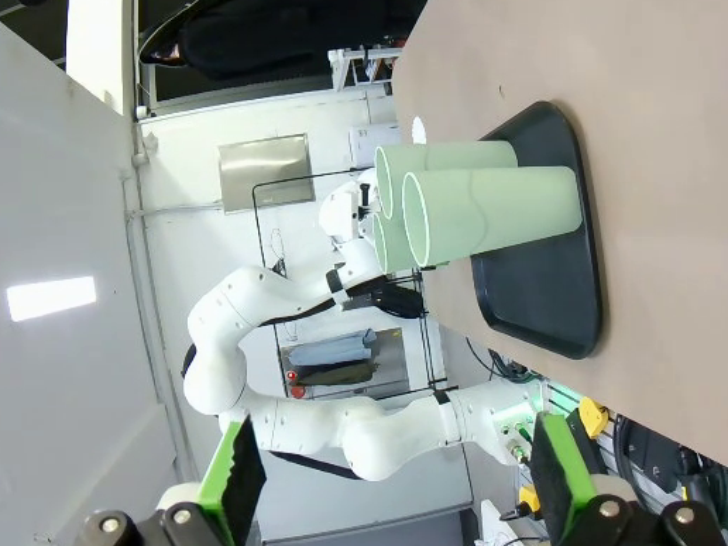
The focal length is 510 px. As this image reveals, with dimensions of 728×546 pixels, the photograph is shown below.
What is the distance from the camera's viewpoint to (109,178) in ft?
12.048

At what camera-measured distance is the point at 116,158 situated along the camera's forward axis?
3876 millimetres

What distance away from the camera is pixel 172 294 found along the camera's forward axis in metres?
4.278

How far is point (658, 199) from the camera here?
13.46 inches

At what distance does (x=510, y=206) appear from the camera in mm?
428

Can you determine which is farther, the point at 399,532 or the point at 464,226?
the point at 399,532

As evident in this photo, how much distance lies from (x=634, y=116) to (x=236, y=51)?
233.4cm

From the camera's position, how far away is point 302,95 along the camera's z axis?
14.259 feet

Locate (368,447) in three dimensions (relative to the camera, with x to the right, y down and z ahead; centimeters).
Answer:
(0.7, 32.4, 91.3)

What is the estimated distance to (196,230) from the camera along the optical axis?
4.285 m

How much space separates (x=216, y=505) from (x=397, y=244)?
55.7 cm

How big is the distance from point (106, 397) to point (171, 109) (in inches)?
103.28

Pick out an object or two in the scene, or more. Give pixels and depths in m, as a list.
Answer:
- cups [487,216]: 0.425 m
- tray [550,299]: 0.547 m

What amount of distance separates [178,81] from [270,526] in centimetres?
424.7

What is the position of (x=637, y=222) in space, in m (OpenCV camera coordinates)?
(0.220, -0.043, 0.373)

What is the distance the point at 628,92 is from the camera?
349 mm

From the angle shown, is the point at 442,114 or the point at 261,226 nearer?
the point at 442,114

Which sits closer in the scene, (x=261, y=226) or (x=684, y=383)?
(x=684, y=383)
